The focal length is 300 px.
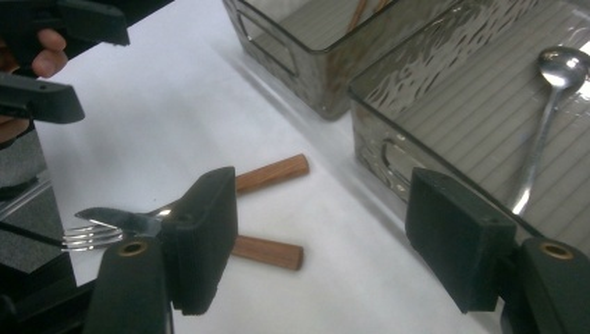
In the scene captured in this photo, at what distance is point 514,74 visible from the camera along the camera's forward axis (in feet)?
0.80

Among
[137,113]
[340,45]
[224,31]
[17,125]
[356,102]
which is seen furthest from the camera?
[224,31]

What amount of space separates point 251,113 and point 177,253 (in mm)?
227

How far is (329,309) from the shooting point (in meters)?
0.19

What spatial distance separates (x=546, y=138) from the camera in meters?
0.21

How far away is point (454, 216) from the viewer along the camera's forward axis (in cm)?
7.7

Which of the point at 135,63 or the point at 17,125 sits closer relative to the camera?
the point at 17,125

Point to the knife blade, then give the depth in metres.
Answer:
(121, 220), 0.252 metres

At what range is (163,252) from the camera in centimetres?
6.7

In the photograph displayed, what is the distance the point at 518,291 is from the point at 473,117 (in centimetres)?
20.4

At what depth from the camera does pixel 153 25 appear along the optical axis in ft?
1.27

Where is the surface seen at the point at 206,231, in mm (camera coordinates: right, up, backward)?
(-21, -15, -71)

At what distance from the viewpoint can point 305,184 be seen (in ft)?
0.78

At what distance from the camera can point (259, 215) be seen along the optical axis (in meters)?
0.23

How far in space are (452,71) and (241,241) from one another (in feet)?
0.73

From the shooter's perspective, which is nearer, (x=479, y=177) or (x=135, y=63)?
(x=479, y=177)

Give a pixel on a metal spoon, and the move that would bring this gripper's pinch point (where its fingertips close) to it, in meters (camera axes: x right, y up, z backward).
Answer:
(550, 105), offset (0.180, 0.052, -0.109)

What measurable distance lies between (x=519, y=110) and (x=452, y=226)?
0.21 metres

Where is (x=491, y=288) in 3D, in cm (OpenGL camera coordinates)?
(4.7, -2.9, -7.1)
